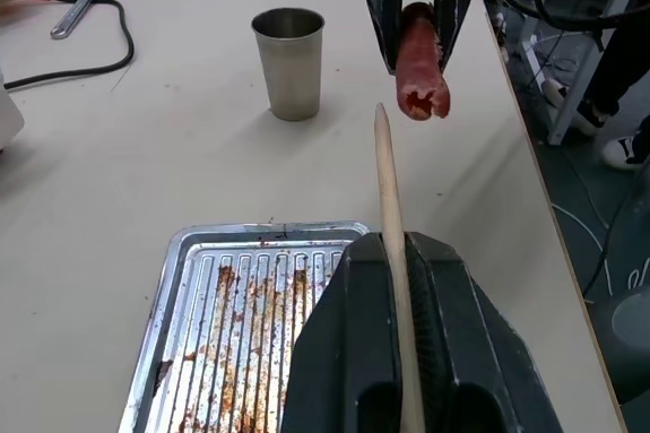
Please tell me the depth of the cup as seen from the camera. Report lengths in meters. A rough figure will do. Answer in a sentence.
Answer: The distance between the lens and the cup is 0.36 metres.
Give me a length estimate for the cup. Report lengths in meters. A rough figure will do. Answer in a sentence.
Answer: Based on the photo, the length of the cup is estimated at 0.10 metres.
Quick check: width of the cup (meters)? A rough figure will do. Answer in a sentence.
Answer: The cup measures 0.05 metres across.
